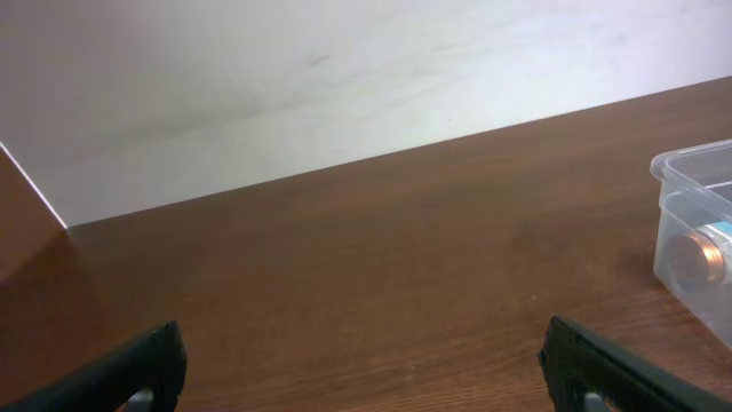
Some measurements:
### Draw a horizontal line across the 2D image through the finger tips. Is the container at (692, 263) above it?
yes

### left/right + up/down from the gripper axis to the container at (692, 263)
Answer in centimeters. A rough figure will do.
22 centimeters right and 7 centimeters down

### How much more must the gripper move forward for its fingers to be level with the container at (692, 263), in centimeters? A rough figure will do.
14 centimeters

